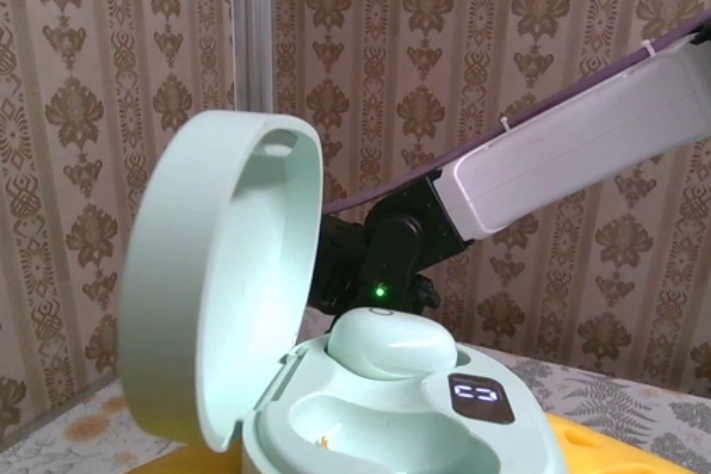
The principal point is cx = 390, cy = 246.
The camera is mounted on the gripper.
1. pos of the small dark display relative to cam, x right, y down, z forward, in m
(0.013, 0.021, 0.076)
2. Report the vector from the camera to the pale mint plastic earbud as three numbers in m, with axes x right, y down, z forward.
(-0.001, 0.014, 0.083)
